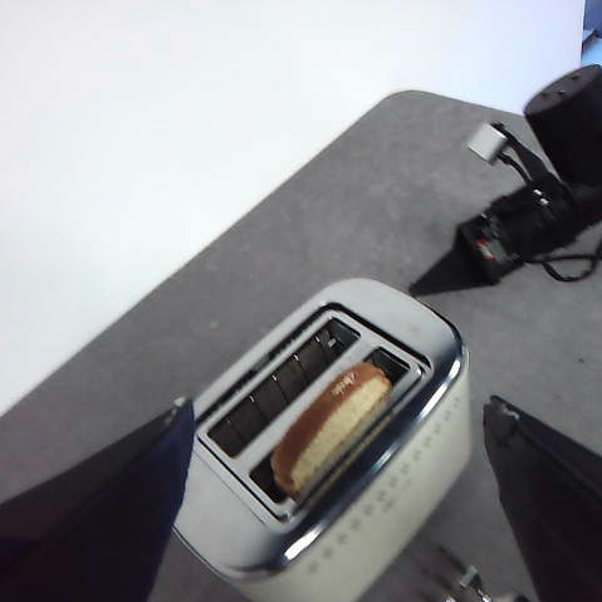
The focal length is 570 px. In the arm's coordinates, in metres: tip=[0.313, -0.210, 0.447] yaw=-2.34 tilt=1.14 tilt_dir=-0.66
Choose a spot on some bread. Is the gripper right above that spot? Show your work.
Bread: at (331, 427)
Going straight down, the gripper lands: below the picture
Error right in the picture: about -0.054 m
Error up in the picture: about 0.130 m
Picture right, in the arm's axes = (cos(yaw), sin(yaw)) = (cos(-2.34), sin(-2.34)) = (-0.696, -0.718)
Picture up, in the arm's axes = (-sin(yaw), cos(yaw)) = (0.718, -0.696)
Move = error right * picture right + error up * picture up = -0.054 * (-0.696, -0.718) + 0.130 * (0.718, -0.696) = (0.131, -0.052) m
Goal = tip + move = (0.313, -0.210) + (0.131, -0.052) = (0.444, -0.262) m
Length of the move = sqrt(0.131^2 + (-0.052)^2) = 0.141 m
Lined up (within 0.02 m)? 0.141 >= 0.02, so no
